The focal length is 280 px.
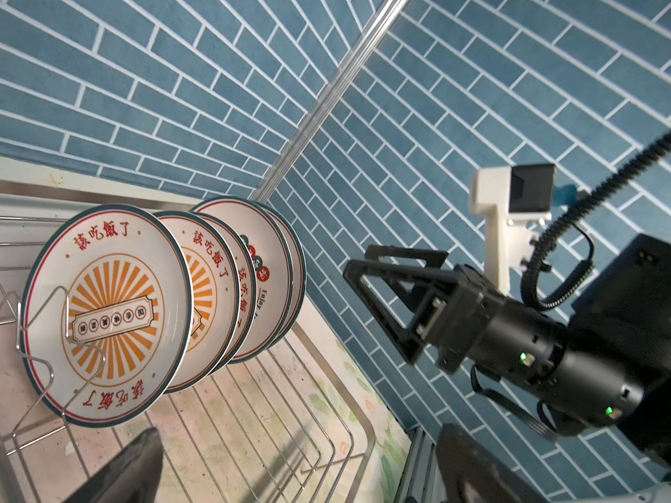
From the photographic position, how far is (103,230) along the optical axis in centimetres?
24.3

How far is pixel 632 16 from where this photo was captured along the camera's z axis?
578 mm

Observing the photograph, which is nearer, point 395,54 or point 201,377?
point 201,377

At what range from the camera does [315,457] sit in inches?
15.45

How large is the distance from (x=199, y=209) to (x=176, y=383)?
0.682 ft

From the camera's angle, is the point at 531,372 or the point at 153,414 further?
the point at 153,414

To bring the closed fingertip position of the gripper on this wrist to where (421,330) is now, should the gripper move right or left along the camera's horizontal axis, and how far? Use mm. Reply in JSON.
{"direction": "right", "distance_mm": 70}

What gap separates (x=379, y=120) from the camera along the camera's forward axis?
744 millimetres

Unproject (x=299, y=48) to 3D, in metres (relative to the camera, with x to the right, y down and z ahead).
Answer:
(-0.084, -0.403, 0.632)

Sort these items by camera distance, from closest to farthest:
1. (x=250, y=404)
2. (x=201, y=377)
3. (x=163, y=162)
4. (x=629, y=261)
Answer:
(x=629, y=261)
(x=201, y=377)
(x=250, y=404)
(x=163, y=162)

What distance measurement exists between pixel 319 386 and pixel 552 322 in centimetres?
39.1

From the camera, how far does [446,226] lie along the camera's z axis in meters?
0.681

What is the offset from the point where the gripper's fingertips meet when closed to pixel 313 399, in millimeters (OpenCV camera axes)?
(-29, 185, 388)

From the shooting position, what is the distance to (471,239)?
0.661 meters

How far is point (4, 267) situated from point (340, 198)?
0.655m

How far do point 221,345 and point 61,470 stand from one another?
16.2 cm

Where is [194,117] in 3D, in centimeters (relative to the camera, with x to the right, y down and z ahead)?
(-29.1, -25.3, 56.0)

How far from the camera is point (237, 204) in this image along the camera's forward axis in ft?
1.166

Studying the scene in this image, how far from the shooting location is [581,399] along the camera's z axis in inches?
8.24

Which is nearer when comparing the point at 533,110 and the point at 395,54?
the point at 533,110

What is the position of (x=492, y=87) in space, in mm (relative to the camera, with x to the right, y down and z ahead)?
(313, -309, 652)

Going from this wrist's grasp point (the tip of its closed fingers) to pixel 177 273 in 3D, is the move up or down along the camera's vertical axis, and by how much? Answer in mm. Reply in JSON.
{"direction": "up", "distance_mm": 40}

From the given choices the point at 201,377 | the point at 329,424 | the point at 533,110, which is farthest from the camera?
the point at 533,110

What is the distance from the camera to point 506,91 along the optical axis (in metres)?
0.642

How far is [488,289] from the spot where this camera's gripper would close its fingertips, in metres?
0.162

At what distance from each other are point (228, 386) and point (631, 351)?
0.377 m

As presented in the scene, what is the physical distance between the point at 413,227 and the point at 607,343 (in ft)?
1.681
